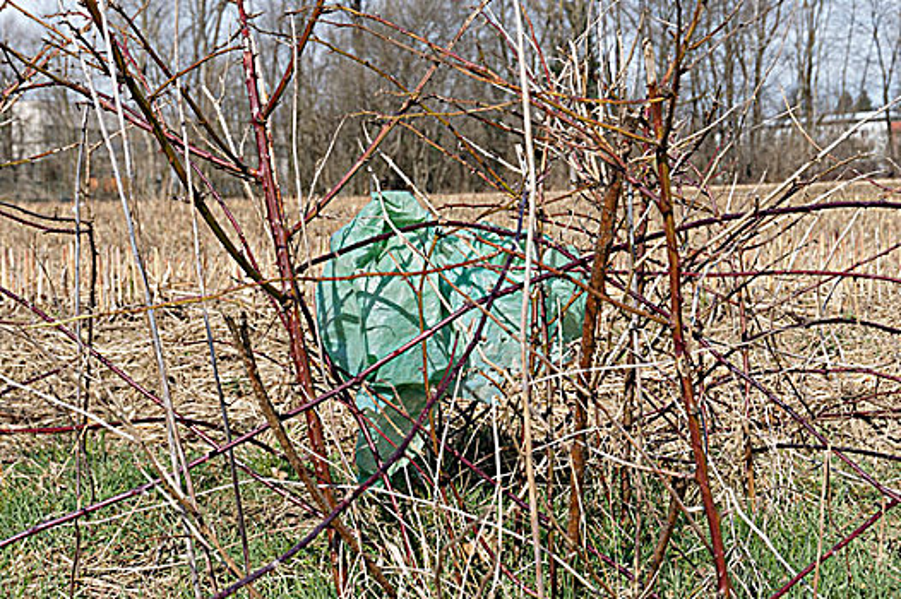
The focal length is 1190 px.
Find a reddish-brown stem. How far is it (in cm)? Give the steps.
Position in the image: (588, 356)
Opposite edges: (571, 541), (615, 171)
Size in pixels = √((615 - 571)² + (541 - 171)²) = 373 px
Real size ≈ 44.0 cm
Depth = focal length × real size / size in pixels = 1190 × 44.0 / 373 = 140.4 cm
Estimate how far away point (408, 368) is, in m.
1.850
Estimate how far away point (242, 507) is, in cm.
211.5
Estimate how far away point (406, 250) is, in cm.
186.6
